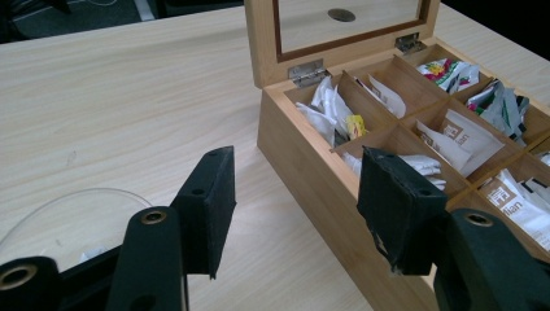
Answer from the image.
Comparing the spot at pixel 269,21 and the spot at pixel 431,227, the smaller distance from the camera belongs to the spot at pixel 431,227.
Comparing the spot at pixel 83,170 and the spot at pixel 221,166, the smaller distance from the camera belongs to the spot at pixel 221,166.
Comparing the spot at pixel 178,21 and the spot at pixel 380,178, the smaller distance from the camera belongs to the spot at pixel 380,178.
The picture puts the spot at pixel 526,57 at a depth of 18.5 inches.
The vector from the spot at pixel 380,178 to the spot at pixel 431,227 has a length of 0.8 inches.
